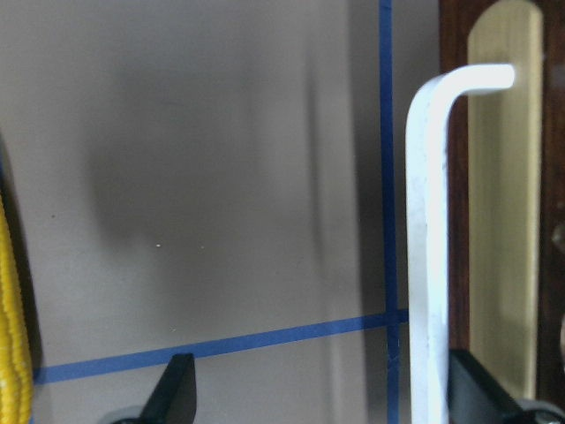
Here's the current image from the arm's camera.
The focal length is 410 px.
Point <381, 101> or point <137, 135>: which one is nearer the camera? Tell me briefly. Answer: The nearer to the camera, of point <381, 101> and point <137, 135>, is point <137, 135>.
What is the depth value of point <340, 174> in inches? Tell me briefly. Answer: The depth of point <340, 174> is 11.1 inches.
Which of these two is further from the camera: point <501, 199>, point <184, 188>? Tell me briefly. Answer: When point <501, 199> and point <184, 188> are compared by camera distance, the farther is point <184, 188>.
Say the depth of point <297, 265>. (in inches) Tell me briefly. Answer: Along the camera's viewing axis, point <297, 265> is 11.0 inches out.
depth of point <230, 241>
(in inches) Tell me briefly. Answer: The range from the camera to point <230, 241> is 10.4 inches.
how far is it point <137, 135> to point <501, 199>
(in inches) Tell me briefly. Answer: Point <137, 135> and point <501, 199> are 7.7 inches apart.
